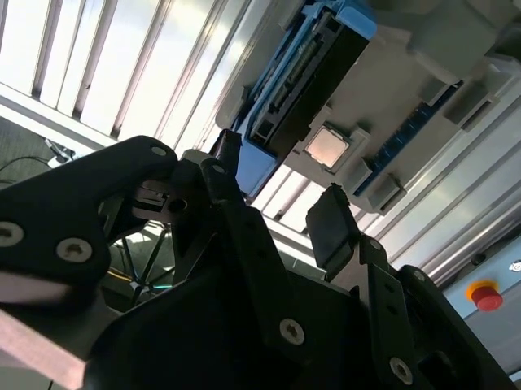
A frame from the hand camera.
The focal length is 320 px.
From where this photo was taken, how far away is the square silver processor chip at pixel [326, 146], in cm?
That's 31.5 centimetres.
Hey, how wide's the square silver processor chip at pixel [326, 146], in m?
0.032 metres wide.
